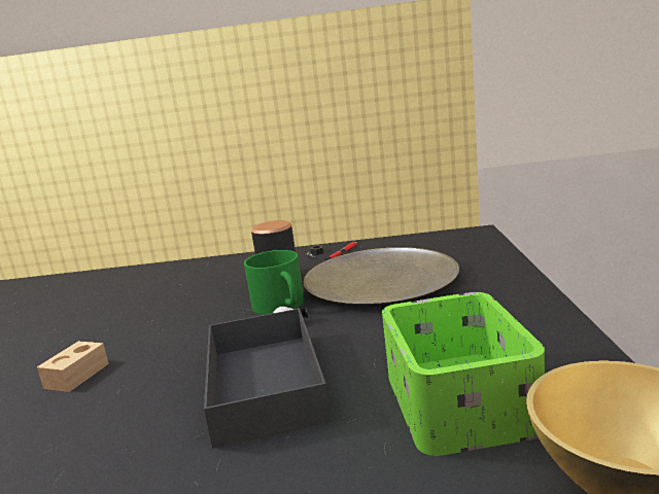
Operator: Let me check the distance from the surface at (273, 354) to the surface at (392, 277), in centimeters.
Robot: 30
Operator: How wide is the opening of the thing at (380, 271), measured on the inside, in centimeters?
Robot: 26
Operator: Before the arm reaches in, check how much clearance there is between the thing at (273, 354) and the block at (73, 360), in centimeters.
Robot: 16
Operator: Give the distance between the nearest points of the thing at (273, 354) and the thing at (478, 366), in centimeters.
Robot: 8
